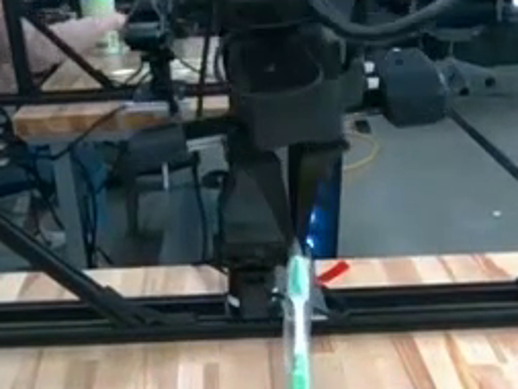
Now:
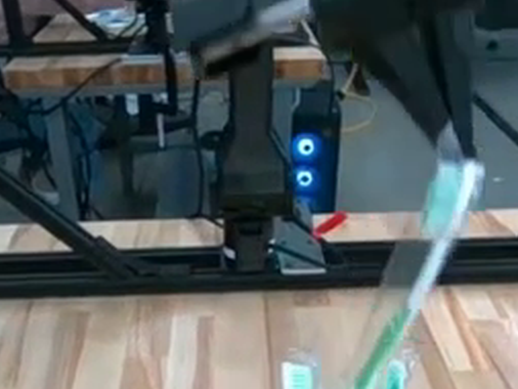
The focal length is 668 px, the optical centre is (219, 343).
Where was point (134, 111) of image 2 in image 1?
[139, 152]
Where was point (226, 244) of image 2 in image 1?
[230, 292]
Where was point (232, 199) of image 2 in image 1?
[234, 248]
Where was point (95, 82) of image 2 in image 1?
[101, 128]
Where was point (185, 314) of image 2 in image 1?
[191, 362]
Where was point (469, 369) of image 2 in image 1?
out of view
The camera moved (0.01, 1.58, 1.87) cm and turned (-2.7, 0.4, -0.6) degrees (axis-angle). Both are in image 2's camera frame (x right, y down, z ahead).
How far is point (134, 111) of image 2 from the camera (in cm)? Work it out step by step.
Same point in image 1: (139, 152)
Lens distortion: small
Without the rotation = (139, 152) rotated by (2.7, -0.4, 0.6) degrees = (135, 116)
Disparity in y = 116 - 111 = 5 px, too small to triangulate
Estimated depth: about 290.0 cm
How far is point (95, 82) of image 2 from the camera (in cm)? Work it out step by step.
Same point in image 1: (101, 128)
Lens distortion: small
Without the rotation = (101, 128) rotated by (2.7, -0.4, 0.6) degrees = (97, 91)
Disparity in y = 91 - 82 = 9 px, too small to triangulate
Estimated depth: about 160.7 cm
